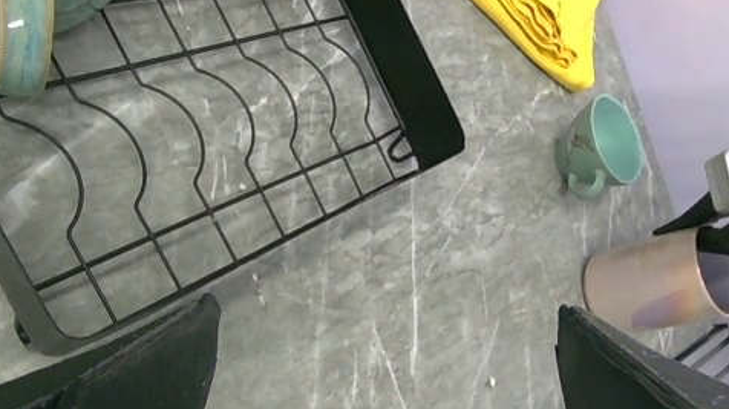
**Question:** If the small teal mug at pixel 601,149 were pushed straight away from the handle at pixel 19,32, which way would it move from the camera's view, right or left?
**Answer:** right

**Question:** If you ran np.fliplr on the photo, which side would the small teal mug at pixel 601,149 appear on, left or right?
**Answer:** left

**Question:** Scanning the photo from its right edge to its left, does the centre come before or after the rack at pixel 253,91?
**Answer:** before

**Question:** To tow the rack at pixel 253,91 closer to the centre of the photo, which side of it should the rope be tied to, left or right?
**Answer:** right

